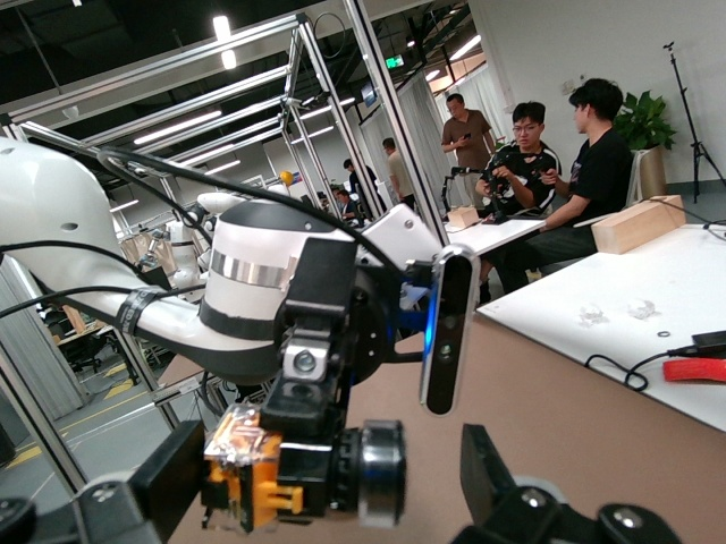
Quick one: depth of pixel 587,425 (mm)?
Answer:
694 millimetres
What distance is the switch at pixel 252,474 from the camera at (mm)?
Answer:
141 millimetres
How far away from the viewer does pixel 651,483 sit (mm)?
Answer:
556 millimetres
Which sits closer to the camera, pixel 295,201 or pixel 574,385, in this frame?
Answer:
Pixel 295,201
